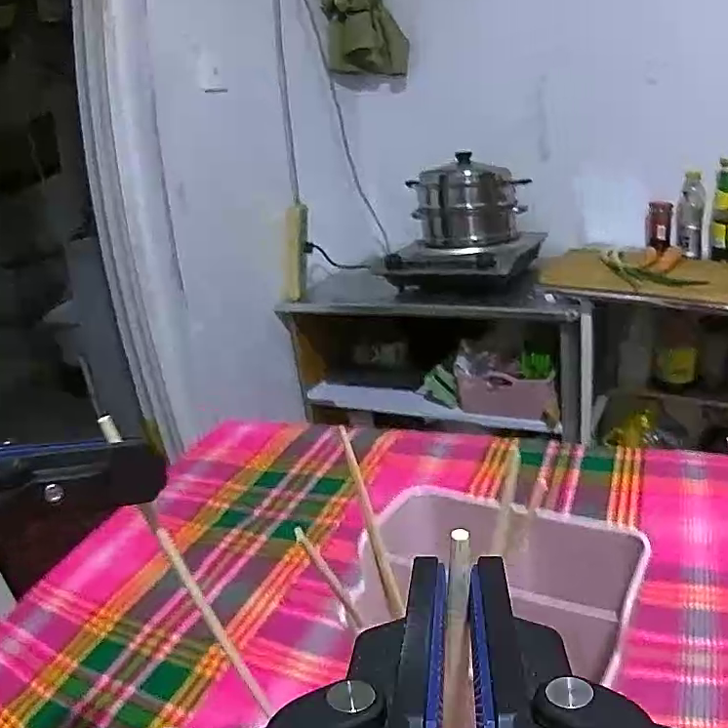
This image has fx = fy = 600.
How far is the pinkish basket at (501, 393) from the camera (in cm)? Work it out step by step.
Physical span: about 22.7 cm
Opposite edges: (457, 392), (557, 399)
Span in pixels = sqrt((557 - 457)^2 + (399 - 392)^2) = 100 px
Distance from the camera = focal length * physical span / span in pixels = 600 * 22.7 / 100 = 136.2 cm
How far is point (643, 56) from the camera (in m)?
1.26
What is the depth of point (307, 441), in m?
0.73
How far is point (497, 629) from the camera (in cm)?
9.5
